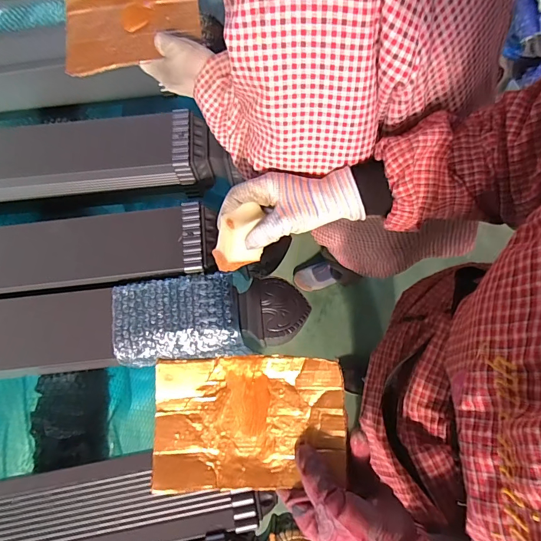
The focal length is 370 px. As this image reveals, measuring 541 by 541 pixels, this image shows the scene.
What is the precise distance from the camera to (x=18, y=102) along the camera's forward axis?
68.8cm

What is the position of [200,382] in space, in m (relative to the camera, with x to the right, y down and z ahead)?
(-0.065, 0.104, 0.342)

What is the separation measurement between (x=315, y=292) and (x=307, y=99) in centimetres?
95.7

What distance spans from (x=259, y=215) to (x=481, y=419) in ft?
0.866

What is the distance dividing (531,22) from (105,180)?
5.403 feet

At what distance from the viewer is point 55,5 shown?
2.591ft

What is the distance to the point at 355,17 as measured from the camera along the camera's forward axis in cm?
29.2

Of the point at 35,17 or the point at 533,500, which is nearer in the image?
the point at 533,500

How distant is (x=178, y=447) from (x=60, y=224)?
0.387 m

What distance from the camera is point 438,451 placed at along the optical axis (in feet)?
1.041

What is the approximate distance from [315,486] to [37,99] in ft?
2.538

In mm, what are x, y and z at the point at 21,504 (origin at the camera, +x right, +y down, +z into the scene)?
(-297, 279, 437)

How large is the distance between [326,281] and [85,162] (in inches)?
33.73

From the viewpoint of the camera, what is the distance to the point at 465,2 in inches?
12.78

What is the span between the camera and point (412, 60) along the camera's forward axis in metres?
0.321

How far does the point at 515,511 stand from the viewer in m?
0.203

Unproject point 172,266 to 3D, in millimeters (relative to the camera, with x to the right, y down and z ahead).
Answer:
(-137, -4, 521)

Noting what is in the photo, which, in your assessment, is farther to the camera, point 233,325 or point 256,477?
point 233,325

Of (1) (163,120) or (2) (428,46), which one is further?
(1) (163,120)

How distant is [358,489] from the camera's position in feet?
1.010

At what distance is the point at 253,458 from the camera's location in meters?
0.327

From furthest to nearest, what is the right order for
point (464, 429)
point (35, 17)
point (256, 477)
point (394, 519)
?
point (35, 17) → point (256, 477) → point (394, 519) → point (464, 429)

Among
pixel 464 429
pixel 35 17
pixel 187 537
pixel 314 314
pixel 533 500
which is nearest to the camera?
pixel 533 500
